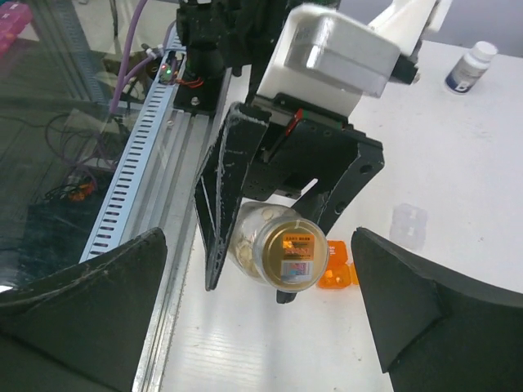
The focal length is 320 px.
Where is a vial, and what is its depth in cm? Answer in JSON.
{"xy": [471, 67], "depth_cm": 57.6}
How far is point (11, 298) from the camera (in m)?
0.070
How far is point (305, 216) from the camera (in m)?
0.231
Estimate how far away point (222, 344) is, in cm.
35.2
